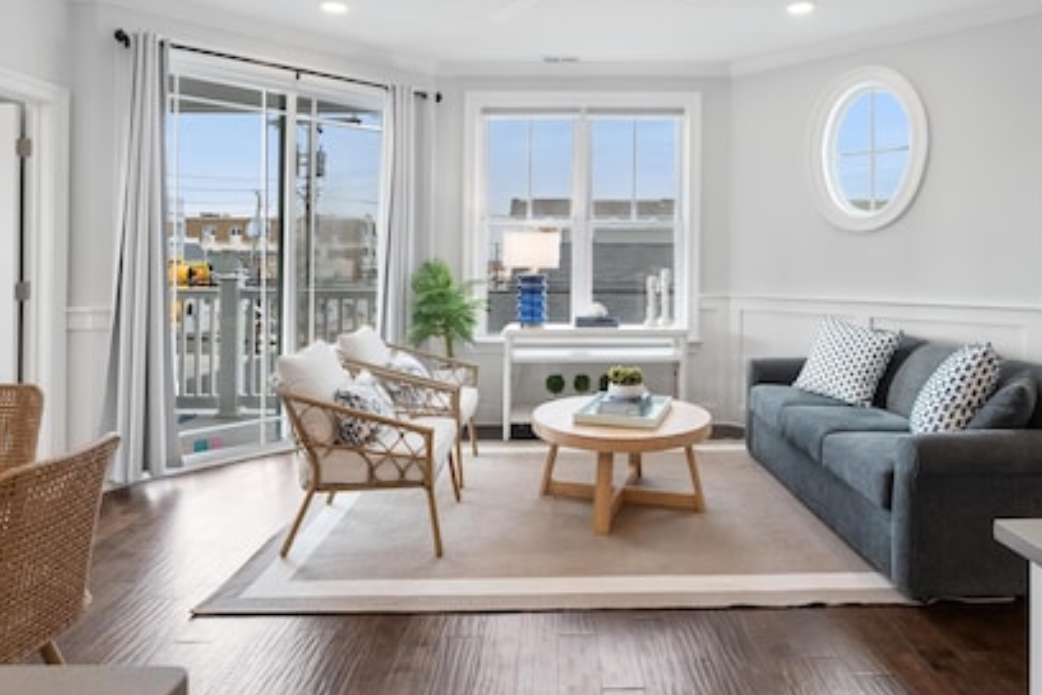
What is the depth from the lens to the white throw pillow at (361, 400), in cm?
311.6
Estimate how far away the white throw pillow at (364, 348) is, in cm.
418.6
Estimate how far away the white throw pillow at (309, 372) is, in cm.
315.0
